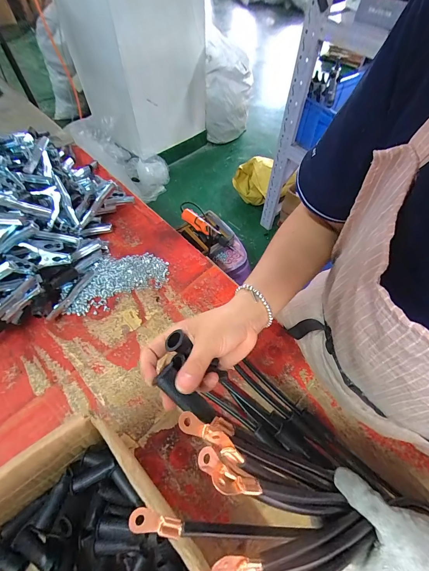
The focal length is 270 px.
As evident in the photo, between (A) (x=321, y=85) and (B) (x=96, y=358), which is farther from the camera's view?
(A) (x=321, y=85)

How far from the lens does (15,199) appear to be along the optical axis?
520mm

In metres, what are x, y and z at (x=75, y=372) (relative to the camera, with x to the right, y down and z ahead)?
(-0.266, 0.167, 0.524)

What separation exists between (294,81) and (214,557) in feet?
4.883

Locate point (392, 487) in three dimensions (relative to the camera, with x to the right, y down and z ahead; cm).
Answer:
(28.2, 32.1, 43.3)

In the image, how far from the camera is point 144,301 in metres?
0.611

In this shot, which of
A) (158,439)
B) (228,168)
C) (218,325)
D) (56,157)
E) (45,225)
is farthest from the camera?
(228,168)

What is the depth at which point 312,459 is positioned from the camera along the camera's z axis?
0.439m

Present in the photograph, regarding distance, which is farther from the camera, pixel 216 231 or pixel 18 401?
pixel 216 231

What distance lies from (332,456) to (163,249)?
0.552 meters

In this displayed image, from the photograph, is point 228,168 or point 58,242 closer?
point 58,242

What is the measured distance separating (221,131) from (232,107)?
20.5cm

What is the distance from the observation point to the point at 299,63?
1090 millimetres

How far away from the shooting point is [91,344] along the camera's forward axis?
0.555 metres

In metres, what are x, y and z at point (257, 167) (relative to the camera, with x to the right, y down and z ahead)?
(0.295, -0.815, 1.881)

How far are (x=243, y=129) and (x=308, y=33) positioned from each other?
5.546 feet

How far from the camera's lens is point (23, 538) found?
34.1 cm

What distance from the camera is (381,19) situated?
0.900 m

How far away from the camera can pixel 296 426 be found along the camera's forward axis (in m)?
0.459

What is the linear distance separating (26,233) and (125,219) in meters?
0.260

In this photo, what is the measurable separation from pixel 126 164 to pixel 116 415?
6.333 ft

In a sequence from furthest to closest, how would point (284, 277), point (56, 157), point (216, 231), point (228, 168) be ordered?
point (228, 168), point (216, 231), point (56, 157), point (284, 277)

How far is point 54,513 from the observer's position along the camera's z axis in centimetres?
35.6
